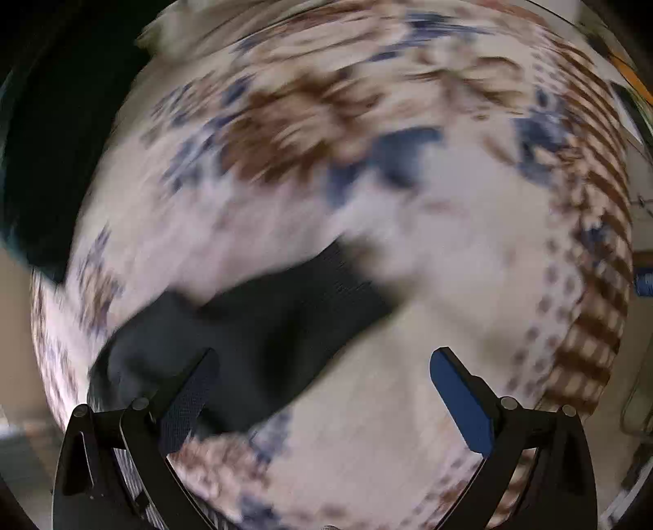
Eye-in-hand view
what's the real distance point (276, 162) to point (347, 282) 127 mm.
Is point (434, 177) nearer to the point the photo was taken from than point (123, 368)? Yes.
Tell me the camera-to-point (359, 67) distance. 187 mm.
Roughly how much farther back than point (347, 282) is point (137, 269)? 71 mm.
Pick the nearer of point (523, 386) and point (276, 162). Point (523, 386).
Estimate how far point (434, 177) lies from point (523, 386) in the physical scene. 185 mm.
